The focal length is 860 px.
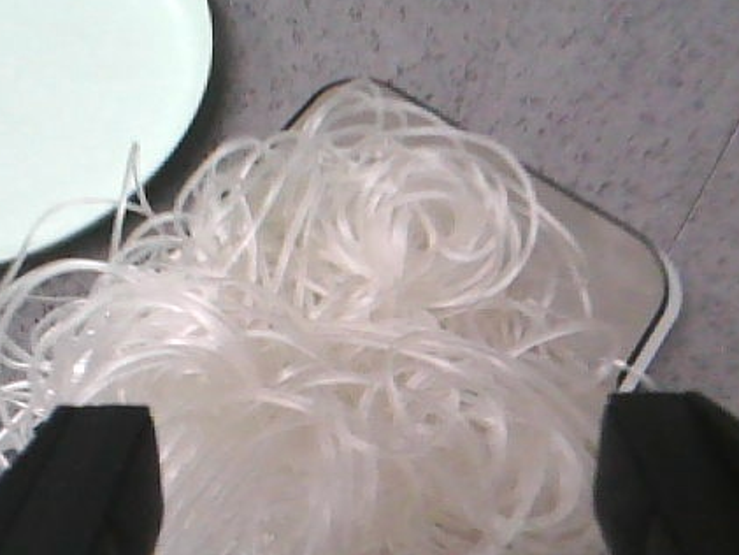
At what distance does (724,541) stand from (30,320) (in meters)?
0.250

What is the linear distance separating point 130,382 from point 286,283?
0.051 meters

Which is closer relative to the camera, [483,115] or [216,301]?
[216,301]

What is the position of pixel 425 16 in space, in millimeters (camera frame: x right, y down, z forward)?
(23, -109, 356)

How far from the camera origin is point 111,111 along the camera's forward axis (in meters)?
0.327

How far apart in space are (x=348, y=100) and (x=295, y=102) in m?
0.047

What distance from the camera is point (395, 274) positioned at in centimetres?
24.7

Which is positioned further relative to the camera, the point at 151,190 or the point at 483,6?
the point at 483,6

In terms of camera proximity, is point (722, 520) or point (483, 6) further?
point (483, 6)

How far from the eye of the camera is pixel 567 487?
230mm

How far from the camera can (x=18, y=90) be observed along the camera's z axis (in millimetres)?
330

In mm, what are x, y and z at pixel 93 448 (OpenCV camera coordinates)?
(-29, 18, 93)

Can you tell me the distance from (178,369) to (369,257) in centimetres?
6.5

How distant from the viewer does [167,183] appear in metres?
0.318

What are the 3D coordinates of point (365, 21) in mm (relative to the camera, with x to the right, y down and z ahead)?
(-1, -106, 353)

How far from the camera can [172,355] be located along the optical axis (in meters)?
0.216

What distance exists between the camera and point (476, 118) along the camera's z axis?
13.33 inches

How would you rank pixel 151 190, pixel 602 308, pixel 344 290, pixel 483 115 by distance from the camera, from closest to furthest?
pixel 344 290 → pixel 602 308 → pixel 151 190 → pixel 483 115

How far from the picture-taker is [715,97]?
0.351m

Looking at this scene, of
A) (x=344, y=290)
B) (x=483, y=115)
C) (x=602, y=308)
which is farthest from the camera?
(x=483, y=115)

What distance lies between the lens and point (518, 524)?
0.218m

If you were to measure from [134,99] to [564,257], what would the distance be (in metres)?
0.173

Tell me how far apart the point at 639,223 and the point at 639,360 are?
7.4 cm
